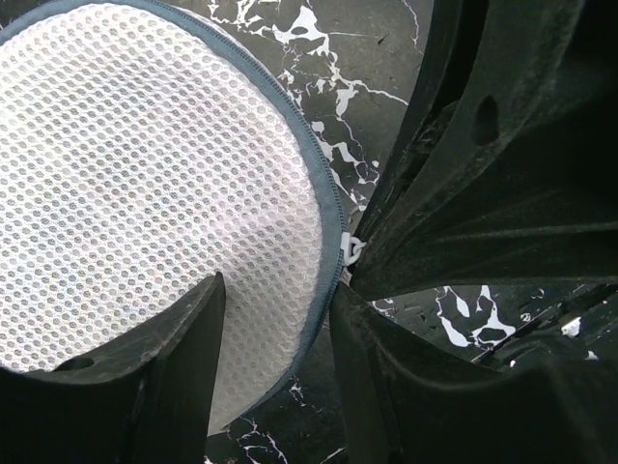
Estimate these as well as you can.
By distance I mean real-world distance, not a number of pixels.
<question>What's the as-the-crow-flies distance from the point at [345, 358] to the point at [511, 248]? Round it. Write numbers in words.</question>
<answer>six centimetres</answer>
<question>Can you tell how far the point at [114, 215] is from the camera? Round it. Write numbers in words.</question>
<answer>fourteen centimetres</answer>
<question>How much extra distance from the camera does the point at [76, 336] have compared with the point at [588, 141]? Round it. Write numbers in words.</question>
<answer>five centimetres</answer>
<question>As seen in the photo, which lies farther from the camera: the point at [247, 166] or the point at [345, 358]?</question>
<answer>the point at [247, 166]</answer>
